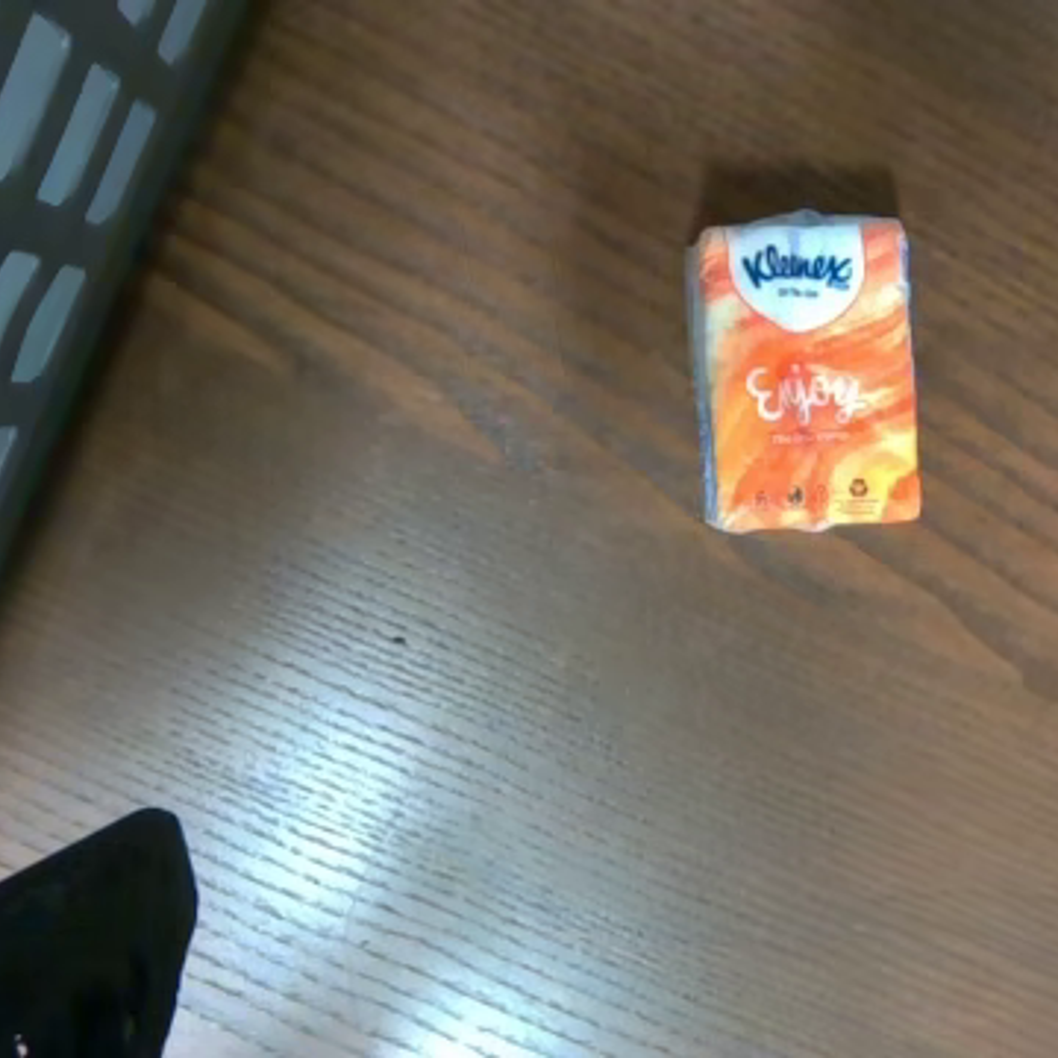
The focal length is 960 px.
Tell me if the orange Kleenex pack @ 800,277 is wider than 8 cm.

No.

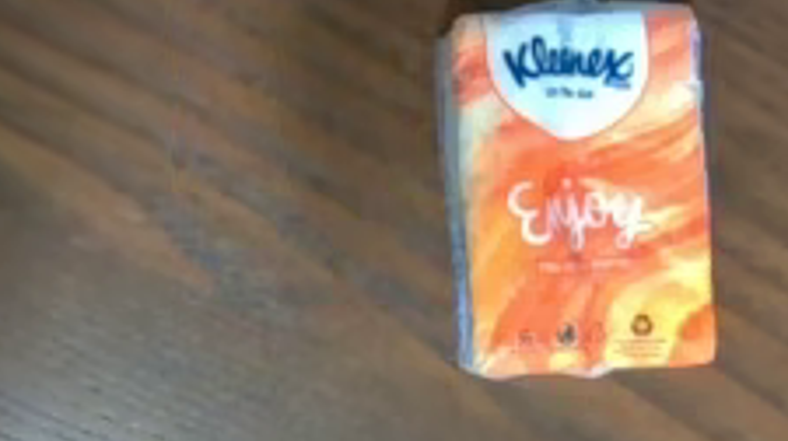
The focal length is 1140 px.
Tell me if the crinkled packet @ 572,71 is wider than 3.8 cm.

Yes.

